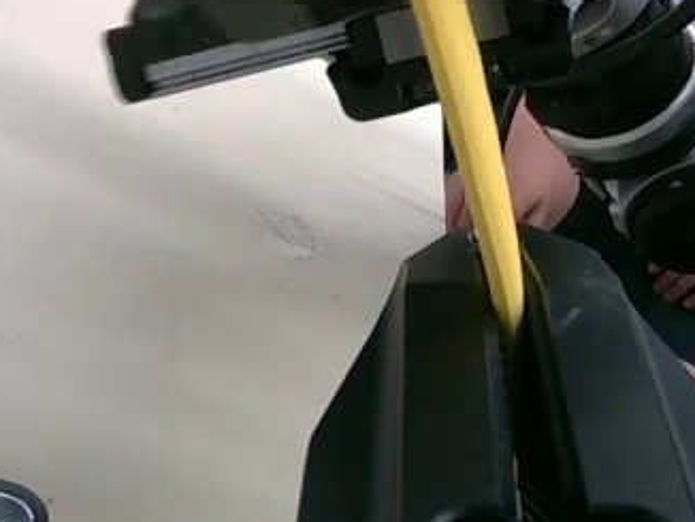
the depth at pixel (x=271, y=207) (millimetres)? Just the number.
314

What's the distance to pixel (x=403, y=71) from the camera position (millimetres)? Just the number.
147

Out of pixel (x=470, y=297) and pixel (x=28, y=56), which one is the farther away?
pixel (x=28, y=56)

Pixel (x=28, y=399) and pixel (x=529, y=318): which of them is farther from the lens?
pixel (x=28, y=399)

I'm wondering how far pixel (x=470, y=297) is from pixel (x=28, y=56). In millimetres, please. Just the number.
277

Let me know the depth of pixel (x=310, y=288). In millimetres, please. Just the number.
291

